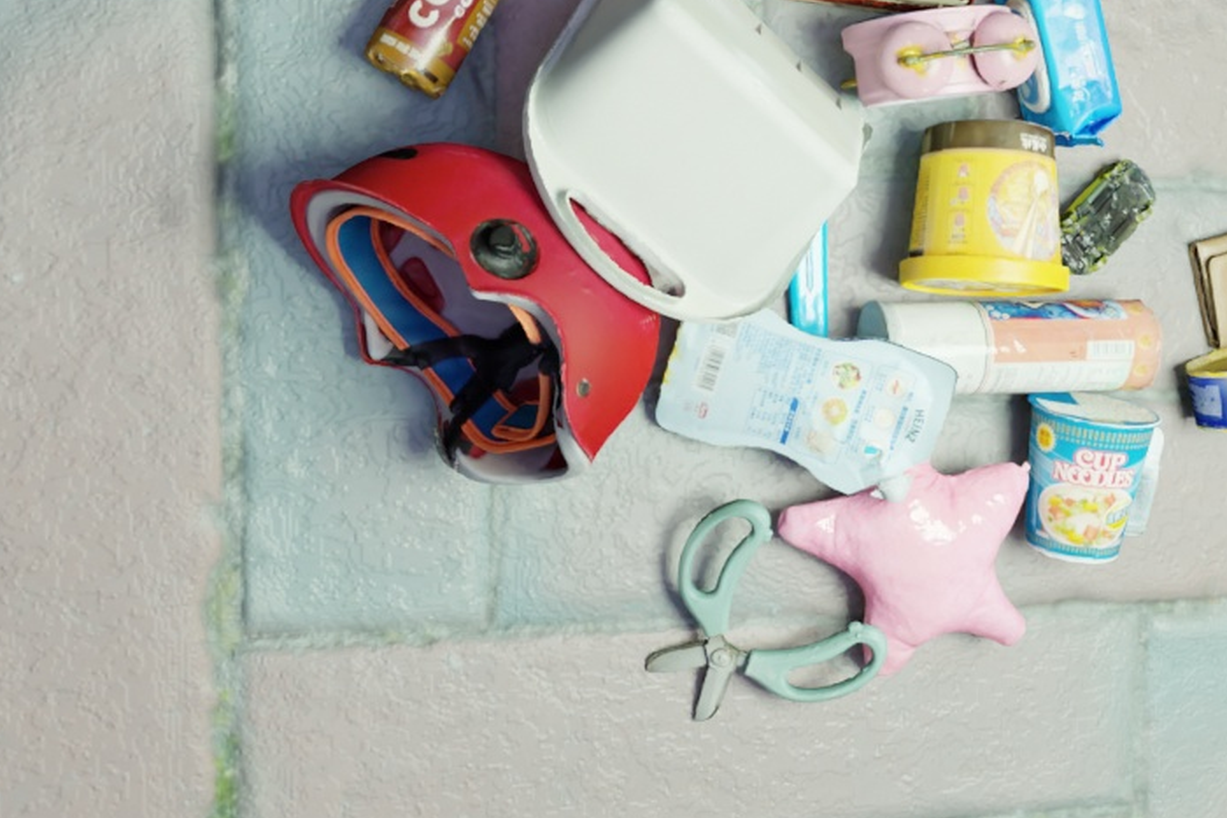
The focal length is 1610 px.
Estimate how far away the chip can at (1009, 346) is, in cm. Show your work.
Opposite edges: (858, 336), (1161, 330)
True size across the view ~ 21.9 cm
Apparent size = sqrt((1161 - 858)**2 + (336 - 330)**2) = 303 px
Depth = focal length * true size / apparent size = 1610 * 21.9 / 303 = 116.4 cm
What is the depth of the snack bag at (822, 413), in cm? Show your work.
Opposite edges: (670, 350), (937, 440)
True size across the view ~ 19.2 cm
Apparent size = sqrt((937 - 670)**2 + (440 - 350)**2) = 282 px
Depth = focal length * true size / apparent size = 1610 * 19.2 / 282 = 109.6 cm
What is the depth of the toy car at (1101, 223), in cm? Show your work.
Opposite edges: (1145, 173), (1063, 262)
True size across the view ~ 9.1 cm
Apparent size = sqrt((1145 - 1063)**2 + (262 - 173)**2) = 121 px
Depth = focal length * true size / apparent size = 1610 * 9.1 / 121 = 121.1 cm
